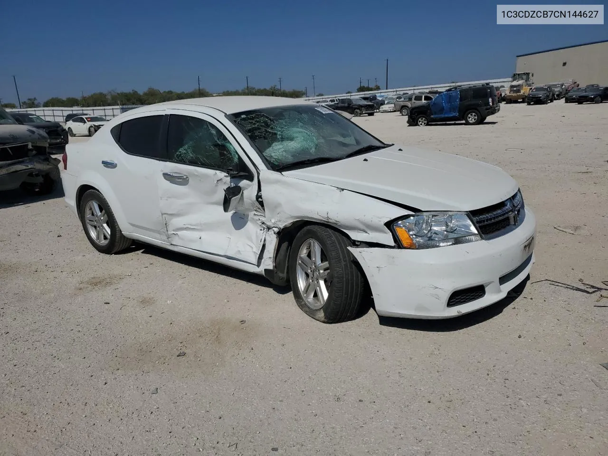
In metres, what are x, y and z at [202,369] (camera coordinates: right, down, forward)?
(-0.68, 0.95, 3.31)

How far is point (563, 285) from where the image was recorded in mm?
4117

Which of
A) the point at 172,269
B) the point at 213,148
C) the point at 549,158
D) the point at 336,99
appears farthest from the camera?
the point at 336,99

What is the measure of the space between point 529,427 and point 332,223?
1.71 m

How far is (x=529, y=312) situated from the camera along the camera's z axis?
3691 mm

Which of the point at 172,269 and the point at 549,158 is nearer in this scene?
the point at 172,269

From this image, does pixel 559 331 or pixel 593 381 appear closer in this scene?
pixel 593 381

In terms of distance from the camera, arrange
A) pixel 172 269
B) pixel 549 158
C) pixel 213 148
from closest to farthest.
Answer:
pixel 213 148
pixel 172 269
pixel 549 158

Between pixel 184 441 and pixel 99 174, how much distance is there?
360 cm

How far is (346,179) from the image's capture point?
3.58 meters

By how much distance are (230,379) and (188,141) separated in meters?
2.32

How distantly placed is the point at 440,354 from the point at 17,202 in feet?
29.0

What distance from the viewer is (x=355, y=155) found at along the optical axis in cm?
439

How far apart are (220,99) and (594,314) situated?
3.83 meters

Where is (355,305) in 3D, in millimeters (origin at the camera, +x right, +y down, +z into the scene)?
(369, 561, 3584)

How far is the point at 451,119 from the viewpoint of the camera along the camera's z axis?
24.0 meters

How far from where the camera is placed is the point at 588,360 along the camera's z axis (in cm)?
305

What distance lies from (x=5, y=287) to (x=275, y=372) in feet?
10.9

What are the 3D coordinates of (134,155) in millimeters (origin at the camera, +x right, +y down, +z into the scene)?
(-1714, -731, 5012)

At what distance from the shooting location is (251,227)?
406cm

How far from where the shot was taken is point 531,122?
2053cm

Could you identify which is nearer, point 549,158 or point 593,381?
point 593,381

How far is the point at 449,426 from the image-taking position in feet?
8.52
